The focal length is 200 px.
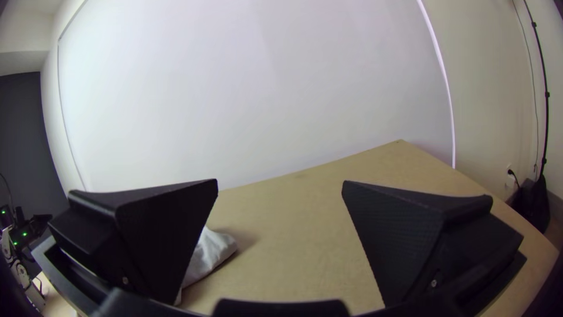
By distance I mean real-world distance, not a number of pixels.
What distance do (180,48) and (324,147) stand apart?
0.561 metres

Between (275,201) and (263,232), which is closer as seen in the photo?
(263,232)

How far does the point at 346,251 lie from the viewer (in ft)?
0.732

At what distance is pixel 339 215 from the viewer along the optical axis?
0.307 metres

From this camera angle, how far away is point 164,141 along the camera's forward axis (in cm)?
62.7

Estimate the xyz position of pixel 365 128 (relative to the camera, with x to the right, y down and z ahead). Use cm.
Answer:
(25.3, -1.7, 56.8)

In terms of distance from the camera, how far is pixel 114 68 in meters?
0.586

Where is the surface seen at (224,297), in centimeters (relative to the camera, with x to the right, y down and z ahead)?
(-7.4, 21.5, 19.1)

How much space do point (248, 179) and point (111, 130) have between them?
0.645 meters

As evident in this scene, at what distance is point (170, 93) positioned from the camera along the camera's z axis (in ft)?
1.946

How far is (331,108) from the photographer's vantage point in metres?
0.568

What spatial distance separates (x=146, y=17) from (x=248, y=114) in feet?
1.842

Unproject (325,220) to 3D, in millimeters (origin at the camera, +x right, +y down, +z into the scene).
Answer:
(76, 144, 309)

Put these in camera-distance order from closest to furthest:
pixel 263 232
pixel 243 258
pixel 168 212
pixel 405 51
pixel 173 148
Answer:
1. pixel 168 212
2. pixel 243 258
3. pixel 263 232
4. pixel 405 51
5. pixel 173 148

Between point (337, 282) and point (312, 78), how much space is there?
1.649 ft

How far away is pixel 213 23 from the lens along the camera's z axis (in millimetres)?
543

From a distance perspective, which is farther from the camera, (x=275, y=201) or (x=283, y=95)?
(x=283, y=95)

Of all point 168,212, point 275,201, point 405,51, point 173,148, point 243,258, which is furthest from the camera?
point 173,148

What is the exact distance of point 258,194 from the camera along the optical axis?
497mm

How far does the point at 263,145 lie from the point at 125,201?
55.6cm

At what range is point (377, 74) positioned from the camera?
1.769 feet

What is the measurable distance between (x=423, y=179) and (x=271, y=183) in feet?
1.257

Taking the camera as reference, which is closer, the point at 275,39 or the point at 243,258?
the point at 243,258
